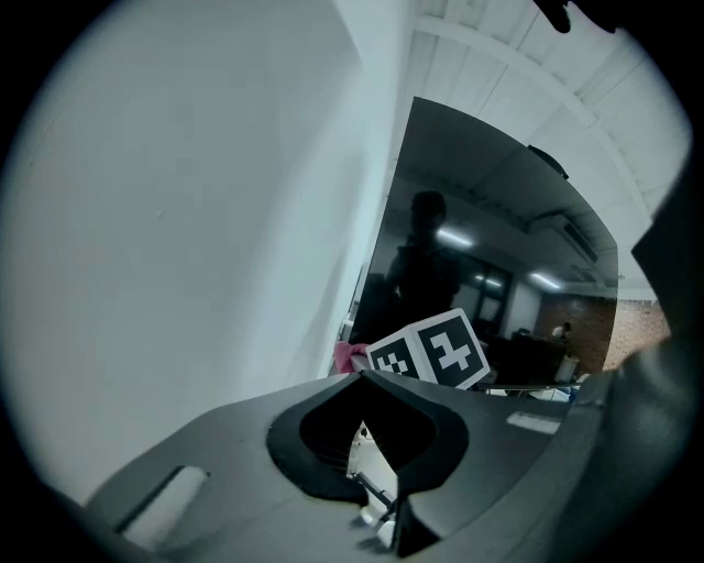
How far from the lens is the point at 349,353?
0.27 meters

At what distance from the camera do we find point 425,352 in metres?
0.12

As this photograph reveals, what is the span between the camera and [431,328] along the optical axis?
0.419ft

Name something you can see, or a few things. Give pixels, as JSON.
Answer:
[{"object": "TV", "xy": [484, 254]}]

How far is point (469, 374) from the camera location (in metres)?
0.11

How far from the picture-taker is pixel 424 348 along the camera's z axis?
11.8 centimetres

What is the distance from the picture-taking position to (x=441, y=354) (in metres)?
0.12

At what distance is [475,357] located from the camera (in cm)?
12.0
